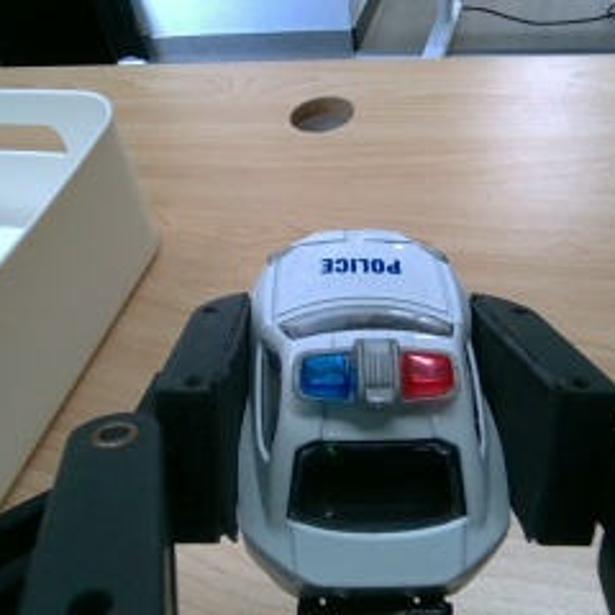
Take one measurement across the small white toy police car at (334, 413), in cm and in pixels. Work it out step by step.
Actual span ~ 3.7 cm
Edge pixels: (247, 413), (488, 413)
Span in the image = 488 - 247 = 241 px
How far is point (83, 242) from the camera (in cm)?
26.8
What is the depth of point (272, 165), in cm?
39.3
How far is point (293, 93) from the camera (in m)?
0.45
